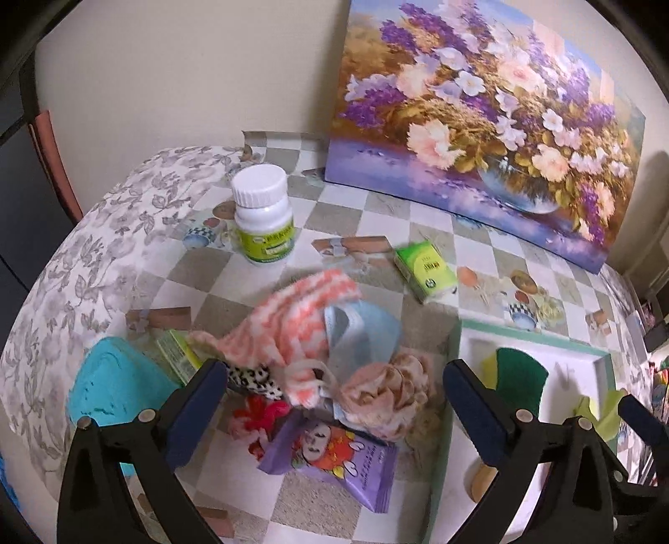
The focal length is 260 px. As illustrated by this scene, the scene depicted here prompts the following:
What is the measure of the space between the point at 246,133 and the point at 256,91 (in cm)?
9.8

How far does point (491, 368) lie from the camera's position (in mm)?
202

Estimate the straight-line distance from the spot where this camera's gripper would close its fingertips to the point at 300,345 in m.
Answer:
0.049

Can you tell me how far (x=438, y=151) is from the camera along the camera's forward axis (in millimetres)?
312

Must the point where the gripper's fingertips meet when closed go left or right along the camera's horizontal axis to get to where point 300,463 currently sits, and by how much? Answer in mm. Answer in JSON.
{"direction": "left", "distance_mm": 21}

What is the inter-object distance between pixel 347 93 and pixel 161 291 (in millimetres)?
361

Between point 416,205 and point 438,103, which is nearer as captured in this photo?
point 438,103

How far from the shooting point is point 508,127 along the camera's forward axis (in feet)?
0.838

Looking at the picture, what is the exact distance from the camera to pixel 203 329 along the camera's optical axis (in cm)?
23.0

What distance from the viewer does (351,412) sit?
5.57 inches

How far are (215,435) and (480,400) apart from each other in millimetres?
200

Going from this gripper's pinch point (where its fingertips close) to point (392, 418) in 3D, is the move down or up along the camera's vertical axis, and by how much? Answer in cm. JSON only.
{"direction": "down", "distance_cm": 5.5}

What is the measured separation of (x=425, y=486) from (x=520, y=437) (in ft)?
0.535

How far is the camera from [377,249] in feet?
0.997

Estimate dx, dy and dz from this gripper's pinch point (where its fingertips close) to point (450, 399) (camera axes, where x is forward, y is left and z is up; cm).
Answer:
(-3.5, -5.1, -1.4)

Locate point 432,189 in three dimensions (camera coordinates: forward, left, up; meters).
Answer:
(0.348, -0.150, 0.149)

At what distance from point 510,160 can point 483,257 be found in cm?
16.2

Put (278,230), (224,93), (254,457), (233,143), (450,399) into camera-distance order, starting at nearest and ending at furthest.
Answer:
(450,399) → (254,457) → (278,230) → (224,93) → (233,143)

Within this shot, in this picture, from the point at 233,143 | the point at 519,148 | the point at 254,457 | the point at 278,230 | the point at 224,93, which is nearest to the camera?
the point at 254,457

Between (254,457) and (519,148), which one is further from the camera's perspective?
(519,148)

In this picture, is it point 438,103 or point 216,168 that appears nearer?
point 438,103

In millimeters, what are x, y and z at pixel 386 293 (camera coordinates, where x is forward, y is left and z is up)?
(268, -56, -6)

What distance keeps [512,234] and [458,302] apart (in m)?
0.209

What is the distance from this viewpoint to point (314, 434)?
0.523ft

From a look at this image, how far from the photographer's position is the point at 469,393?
3.22 inches

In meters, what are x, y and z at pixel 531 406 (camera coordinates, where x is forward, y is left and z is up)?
(0.165, -0.183, -0.109)

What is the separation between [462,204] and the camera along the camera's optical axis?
348 mm
